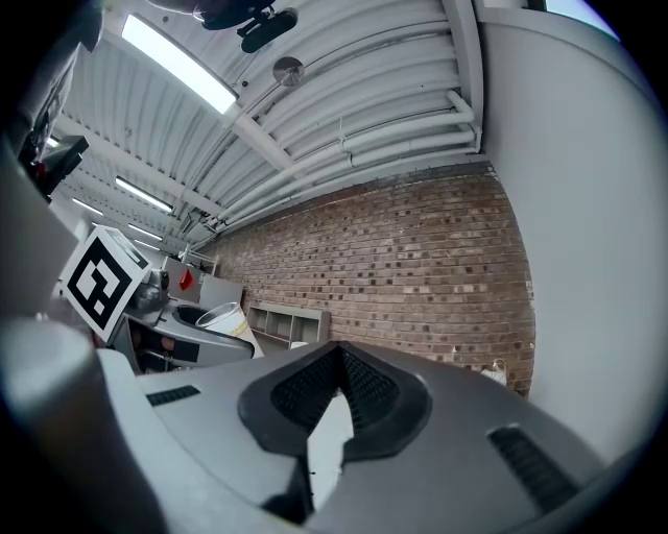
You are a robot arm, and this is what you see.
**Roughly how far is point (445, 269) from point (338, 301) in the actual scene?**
Roughly 77.1 cm.

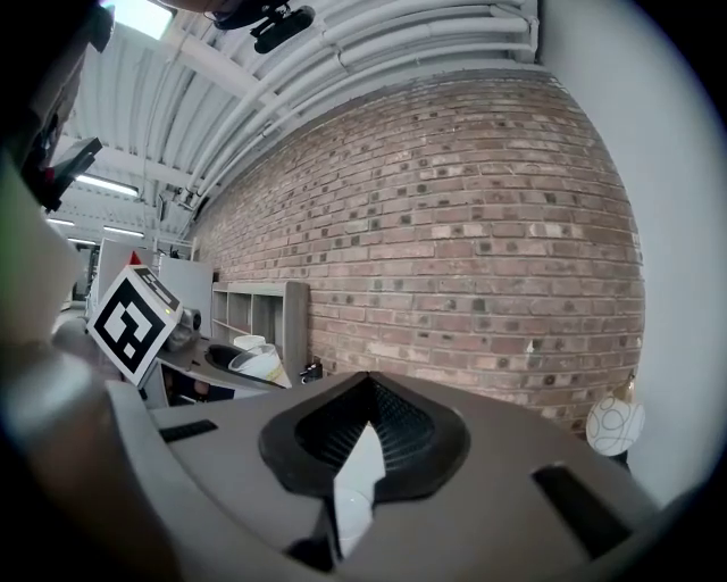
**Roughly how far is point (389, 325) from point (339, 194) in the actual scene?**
Roughly 61.1 cm.

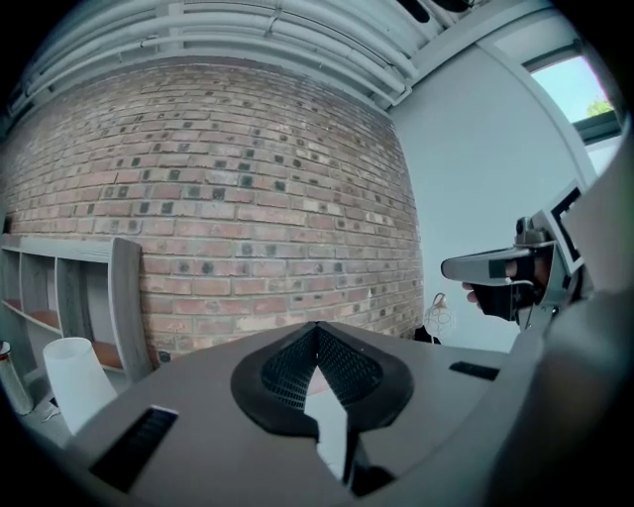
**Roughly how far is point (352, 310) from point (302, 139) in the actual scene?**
Roughly 77.5 cm.

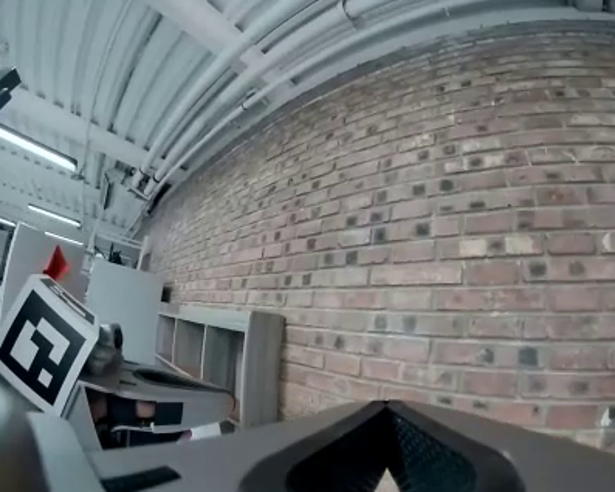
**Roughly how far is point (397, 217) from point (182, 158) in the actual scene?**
Roughly 200.3 cm.

